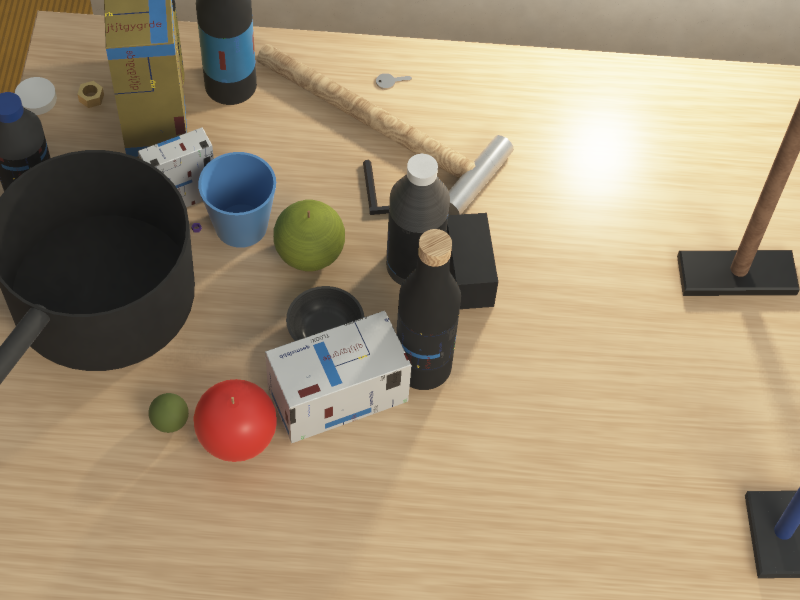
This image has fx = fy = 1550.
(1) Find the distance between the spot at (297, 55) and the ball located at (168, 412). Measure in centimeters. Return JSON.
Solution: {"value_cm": 50}
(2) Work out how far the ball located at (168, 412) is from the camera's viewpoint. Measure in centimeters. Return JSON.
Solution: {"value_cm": 153}
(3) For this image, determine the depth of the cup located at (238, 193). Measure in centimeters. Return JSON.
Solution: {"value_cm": 169}
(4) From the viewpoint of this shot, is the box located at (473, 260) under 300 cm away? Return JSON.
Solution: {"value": true}
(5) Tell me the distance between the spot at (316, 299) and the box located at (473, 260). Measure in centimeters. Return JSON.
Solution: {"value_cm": 17}
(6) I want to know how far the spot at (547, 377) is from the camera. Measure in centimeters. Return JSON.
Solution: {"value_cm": 161}
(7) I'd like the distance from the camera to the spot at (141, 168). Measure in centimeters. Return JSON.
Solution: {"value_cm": 160}
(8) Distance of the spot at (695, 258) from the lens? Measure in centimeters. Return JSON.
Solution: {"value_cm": 168}
